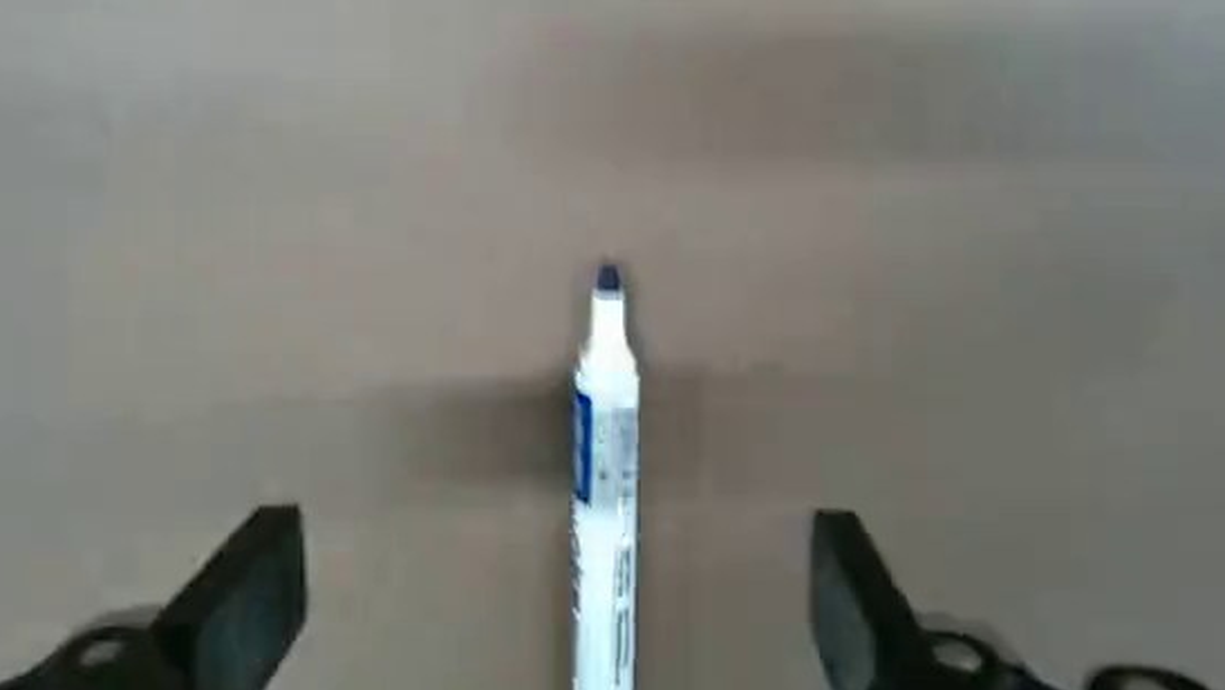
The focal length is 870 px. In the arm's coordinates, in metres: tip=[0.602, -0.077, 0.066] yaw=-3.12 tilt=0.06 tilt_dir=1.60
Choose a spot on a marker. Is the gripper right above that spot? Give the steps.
Marker: at (608, 375)
Spot straight below the gripper: (578, 405)
Error right in the image ≈ 0.007 m
Error up in the image ≈ 0.008 m
Image right, in the arm's axes = (cos(yaw), sin(yaw)) = (cos(-3.12), sin(-3.12)) = (-1.000, -0.022)
Image up, in the arm's axes = (-sin(yaw), cos(yaw)) = (0.022, -1.000)
Move = error right × image right + error up × image up = 0.007 × (-1.000, -0.022) + 0.008 × (0.022, -1.000) = (-0.007, -0.008) m
Target = tip + move = (0.602, -0.077) + (-0.007, -0.008) = (0.595, -0.085) m
Length of the move = √((-0.007)² + (-0.008)²) = 0.011 m
Lined up (within 0.02 m)? 0.011 < 0.02, so yes
